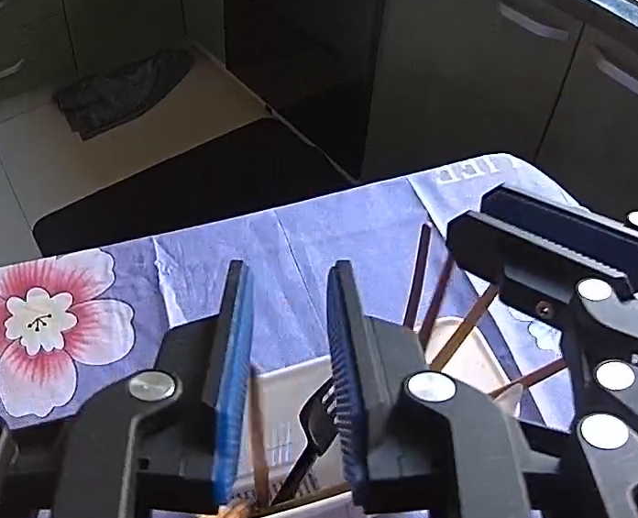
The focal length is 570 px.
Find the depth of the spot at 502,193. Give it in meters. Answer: 0.158 m
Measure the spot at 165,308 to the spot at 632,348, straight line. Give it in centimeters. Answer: 37.8 cm
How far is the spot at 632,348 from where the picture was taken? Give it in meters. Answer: 0.105 m
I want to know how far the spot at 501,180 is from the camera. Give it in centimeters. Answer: 54.3 cm
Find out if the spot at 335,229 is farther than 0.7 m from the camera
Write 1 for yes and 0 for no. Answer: 0
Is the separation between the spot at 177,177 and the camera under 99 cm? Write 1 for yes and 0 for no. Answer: 0
